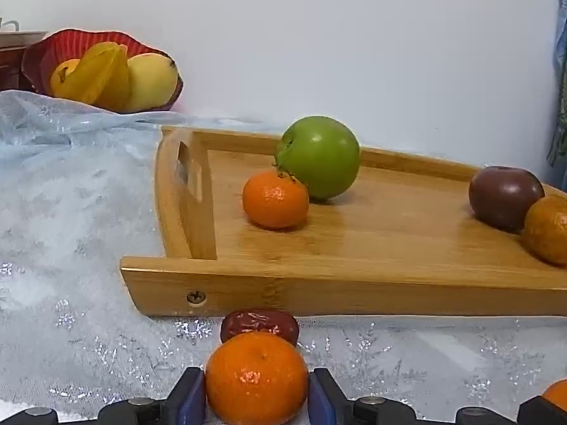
distance from the green apple at pixel (318, 157) to the brownish orange at pixel (555, 230) is roughly 17.7cm
Of the wooden tray at pixel (390, 273) and the shiny blue cloth at pixel (11, 247), nearest the camera position is the wooden tray.
The green apple at pixel (318, 157) lies at roughly 30.7cm from the camera.
Between the dark purple fruit at pixel (504, 196) and the small tangerine at pixel (275, 198), the one lying at greater depth is the dark purple fruit.
The small tangerine at pixel (275, 198) measures 4.0cm across.
